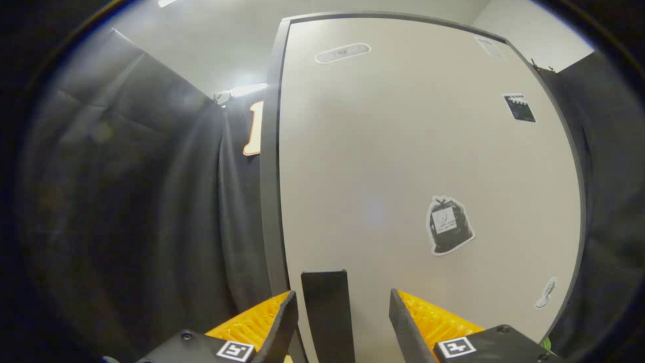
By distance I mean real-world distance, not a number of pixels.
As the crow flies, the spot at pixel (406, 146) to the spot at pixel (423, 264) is 9.8 centimeters.
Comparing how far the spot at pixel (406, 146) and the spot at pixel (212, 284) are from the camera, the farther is the spot at pixel (212, 284).
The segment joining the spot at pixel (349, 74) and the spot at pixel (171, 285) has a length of 76.4 centimeters.
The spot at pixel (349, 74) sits 17.4 centimeters from the camera.
